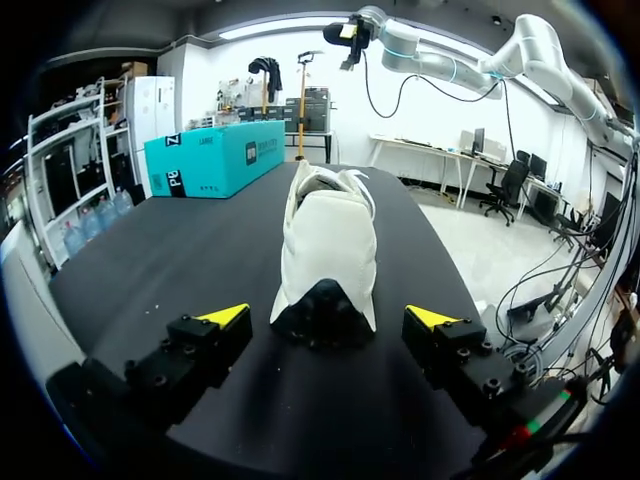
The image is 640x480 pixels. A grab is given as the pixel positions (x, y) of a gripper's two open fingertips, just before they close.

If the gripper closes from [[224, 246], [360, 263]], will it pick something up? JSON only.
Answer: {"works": false, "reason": "slips"}

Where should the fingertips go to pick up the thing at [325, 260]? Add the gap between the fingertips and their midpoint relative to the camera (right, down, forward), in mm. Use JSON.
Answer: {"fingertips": [[269, 231], [393, 245]], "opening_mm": 80, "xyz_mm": [2, 3, 131]}

